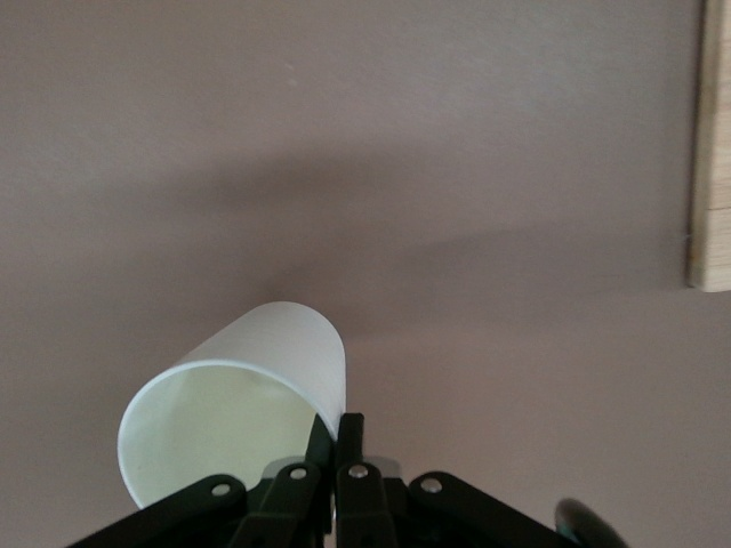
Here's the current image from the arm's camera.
What's the z-distance of the spot at 527,238 from the camera? Measure in metres. Roughly is fine. Answer in JSON. Answer: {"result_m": 0.29}
Is it the spot at 353,424 or the spot at 641,40 that's closer to the camera? Answer in JSON. Answer: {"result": "spot at 353,424"}
Which one is closer to the lens, the spot at 570,490 or the spot at 119,56, in this image? Answer in JSON. Answer: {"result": "spot at 119,56"}
